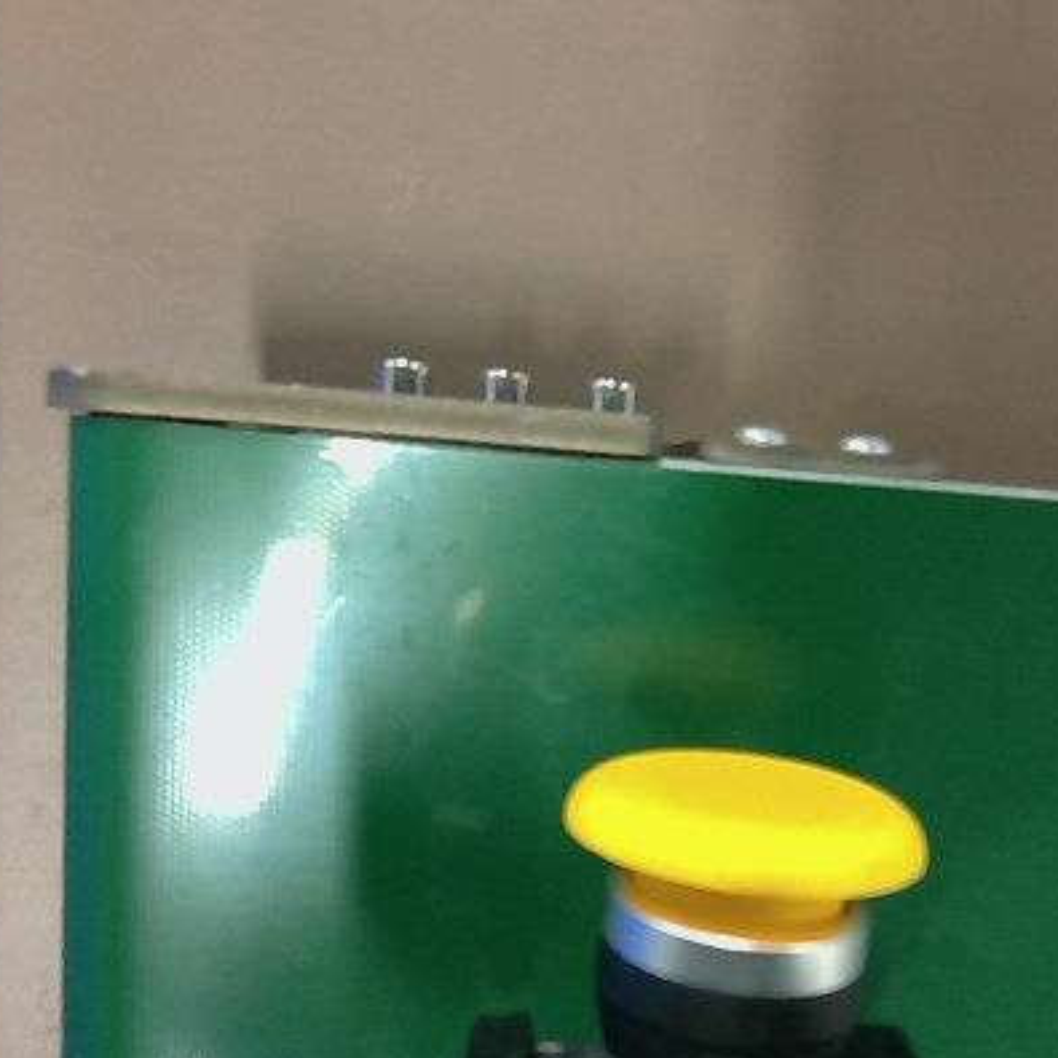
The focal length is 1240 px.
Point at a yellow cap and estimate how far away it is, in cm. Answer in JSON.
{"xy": [729, 842], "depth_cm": 13.3}
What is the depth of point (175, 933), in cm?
17.7
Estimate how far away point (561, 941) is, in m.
0.179
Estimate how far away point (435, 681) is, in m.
0.173
